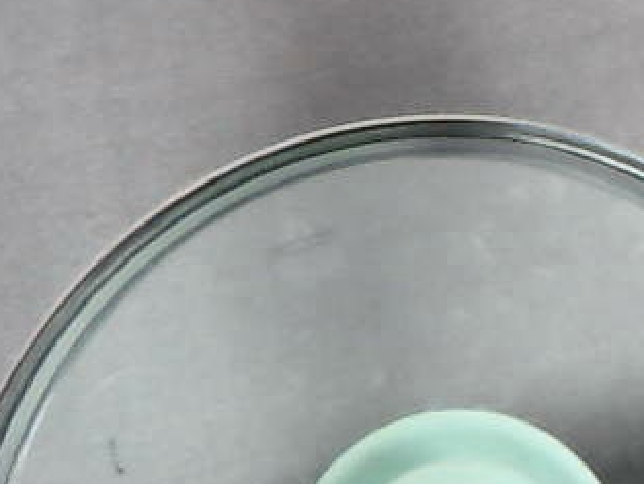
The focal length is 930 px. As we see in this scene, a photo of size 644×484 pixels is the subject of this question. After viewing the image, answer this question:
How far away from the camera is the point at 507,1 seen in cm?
44.3

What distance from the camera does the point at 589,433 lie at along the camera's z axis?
0.366m

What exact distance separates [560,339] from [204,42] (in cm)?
21.4

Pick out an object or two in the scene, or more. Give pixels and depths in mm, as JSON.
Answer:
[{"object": "lid", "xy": [409, 308], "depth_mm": 386}]

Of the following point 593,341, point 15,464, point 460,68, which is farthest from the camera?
point 460,68

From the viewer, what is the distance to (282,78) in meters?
0.443

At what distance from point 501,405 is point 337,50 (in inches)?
7.16

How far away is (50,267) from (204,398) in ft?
0.297

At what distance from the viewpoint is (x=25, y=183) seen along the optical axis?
0.439 meters

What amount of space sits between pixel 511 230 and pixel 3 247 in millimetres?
219

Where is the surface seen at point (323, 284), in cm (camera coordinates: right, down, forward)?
(0.0, 1.7, 38.1)

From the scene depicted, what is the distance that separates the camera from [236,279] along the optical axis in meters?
0.386

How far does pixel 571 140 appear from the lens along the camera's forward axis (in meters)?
0.163

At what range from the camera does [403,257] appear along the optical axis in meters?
0.381

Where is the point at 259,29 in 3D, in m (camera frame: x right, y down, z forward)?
(-0.028, -0.098, 0.454)

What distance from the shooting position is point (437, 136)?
16.5 cm

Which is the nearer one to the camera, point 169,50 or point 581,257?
point 581,257

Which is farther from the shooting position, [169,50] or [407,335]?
[169,50]
